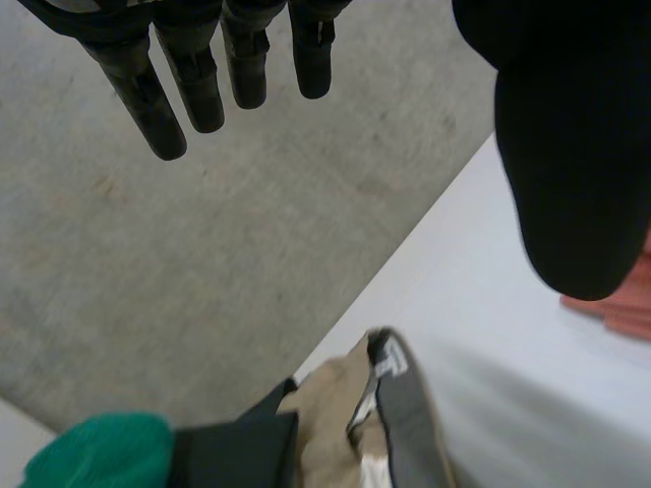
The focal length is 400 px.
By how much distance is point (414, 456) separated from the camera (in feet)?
0.95

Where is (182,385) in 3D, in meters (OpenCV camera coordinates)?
(-0.226, 0.218, 0.624)

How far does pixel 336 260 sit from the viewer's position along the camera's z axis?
670 millimetres

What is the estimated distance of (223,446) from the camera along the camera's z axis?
13.20 inches

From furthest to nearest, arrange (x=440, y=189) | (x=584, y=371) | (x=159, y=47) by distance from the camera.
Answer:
(x=440, y=189)
(x=159, y=47)
(x=584, y=371)

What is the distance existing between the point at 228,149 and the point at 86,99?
0.21m

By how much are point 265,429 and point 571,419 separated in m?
0.24

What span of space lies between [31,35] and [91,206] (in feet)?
0.82

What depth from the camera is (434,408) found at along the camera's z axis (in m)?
0.32

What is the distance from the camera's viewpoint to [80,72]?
0.57 metres

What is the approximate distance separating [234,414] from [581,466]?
1.775 ft

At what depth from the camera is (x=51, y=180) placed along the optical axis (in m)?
0.57

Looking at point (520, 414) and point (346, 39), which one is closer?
point (520, 414)

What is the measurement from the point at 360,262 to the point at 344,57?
0.34 m

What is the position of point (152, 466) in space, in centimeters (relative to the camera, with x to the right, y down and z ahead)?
(-12.7, 15.9, 28.8)

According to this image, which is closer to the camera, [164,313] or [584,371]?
[584,371]

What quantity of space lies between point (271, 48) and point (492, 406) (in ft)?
1.95

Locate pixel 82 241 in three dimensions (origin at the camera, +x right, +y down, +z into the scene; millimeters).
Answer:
(-359, -9, 585)

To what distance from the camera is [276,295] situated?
0.65 m

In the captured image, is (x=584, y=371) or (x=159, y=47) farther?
(x=159, y=47)

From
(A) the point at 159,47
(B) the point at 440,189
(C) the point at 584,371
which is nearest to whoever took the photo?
(C) the point at 584,371

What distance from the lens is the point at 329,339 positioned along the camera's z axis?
0.65 meters

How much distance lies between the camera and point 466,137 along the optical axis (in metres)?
0.71
